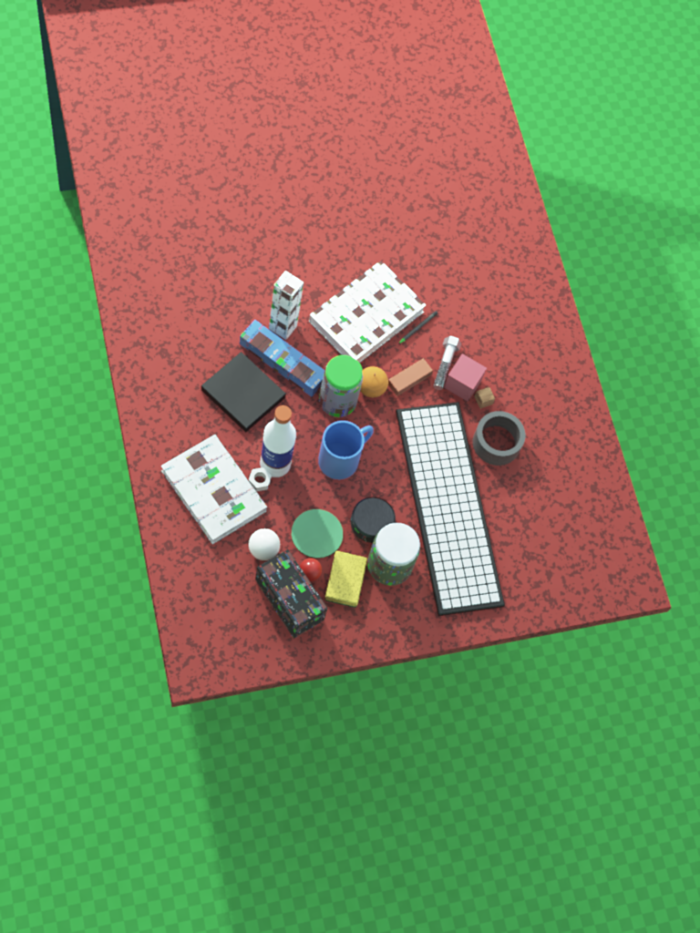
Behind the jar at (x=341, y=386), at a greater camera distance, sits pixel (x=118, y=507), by 0.86 m.
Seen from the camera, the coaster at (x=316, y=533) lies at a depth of 2.95 m.
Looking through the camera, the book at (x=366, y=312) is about 3.12 m away.
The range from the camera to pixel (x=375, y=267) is 3.16 m.
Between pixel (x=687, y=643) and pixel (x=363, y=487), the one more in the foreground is pixel (x=363, y=487).
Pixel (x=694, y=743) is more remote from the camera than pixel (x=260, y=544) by 0.84 m.
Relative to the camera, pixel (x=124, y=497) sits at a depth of 3.80 m.
